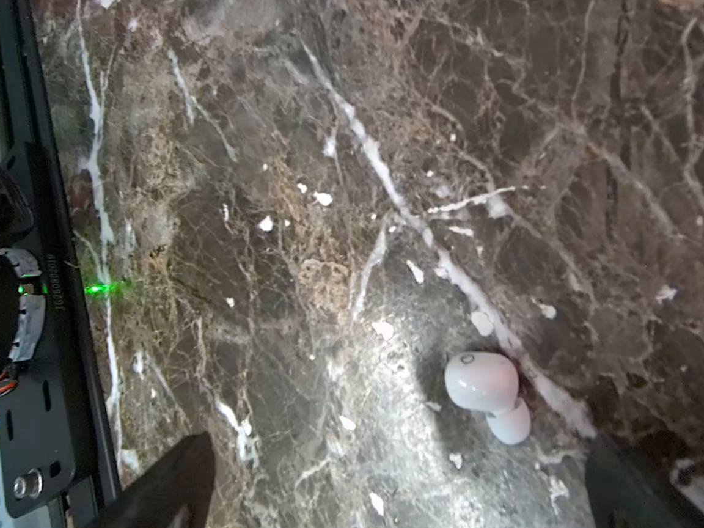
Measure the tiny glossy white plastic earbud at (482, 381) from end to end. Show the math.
Real size ≈ 2.2 cm
Opposite edges: (444, 377), (517, 386)
Size in the image = √((517 − 444)² + (386 − 377)²) = 74 px
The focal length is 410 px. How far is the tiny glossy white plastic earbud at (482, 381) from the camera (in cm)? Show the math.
Depth = focal length × real size / size in the image = 410 × 2.2 / 74 = 12.2 cm
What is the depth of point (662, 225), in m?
0.12
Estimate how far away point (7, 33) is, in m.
0.32
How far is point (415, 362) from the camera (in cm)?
14.2
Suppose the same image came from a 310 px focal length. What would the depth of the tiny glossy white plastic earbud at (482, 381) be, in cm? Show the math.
Depth = focal length × real size / size in the image = 310 × 2.2 / 74 = 9.2 cm
